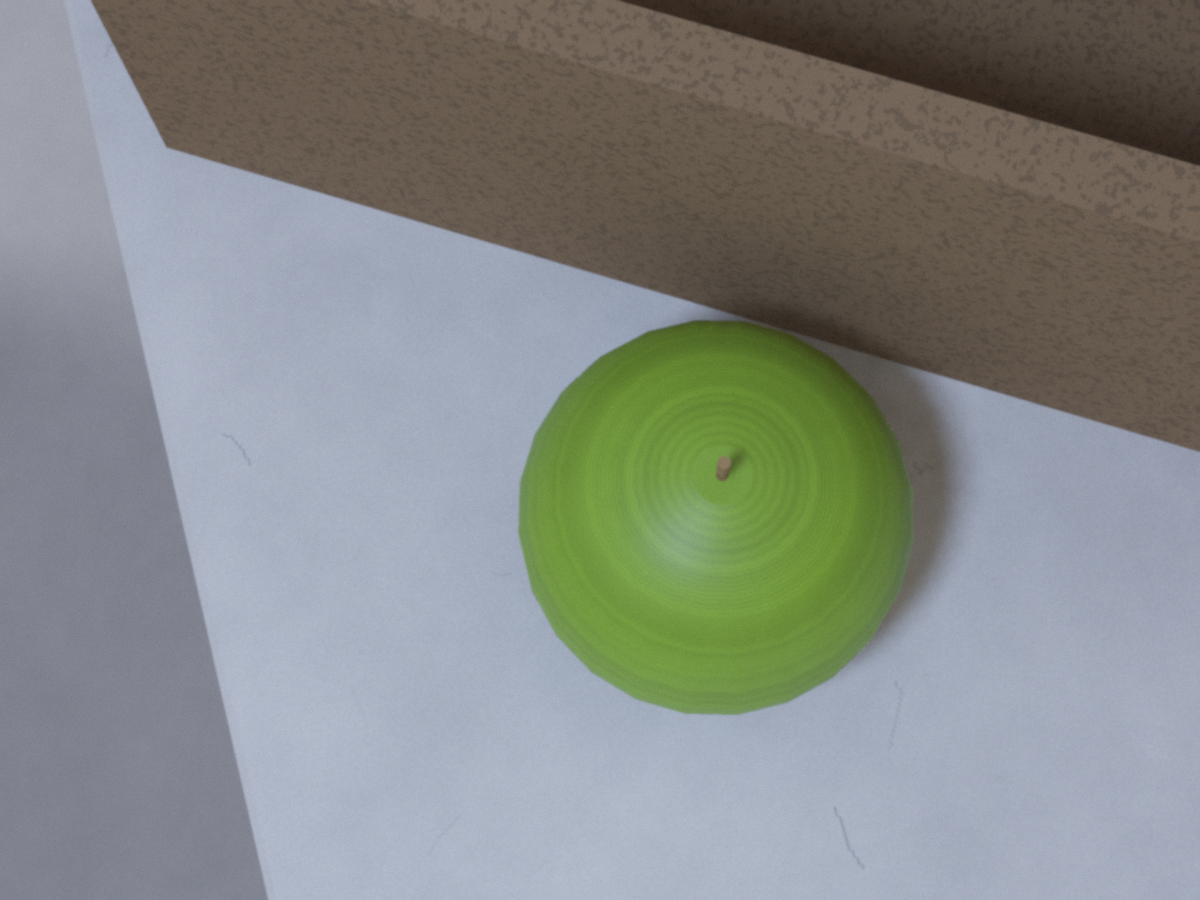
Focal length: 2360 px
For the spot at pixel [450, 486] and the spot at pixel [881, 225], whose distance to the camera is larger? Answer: the spot at pixel [450, 486]
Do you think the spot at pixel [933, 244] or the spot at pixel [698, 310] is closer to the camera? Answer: the spot at pixel [933, 244]
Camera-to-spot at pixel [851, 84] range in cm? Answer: ~42.3 cm
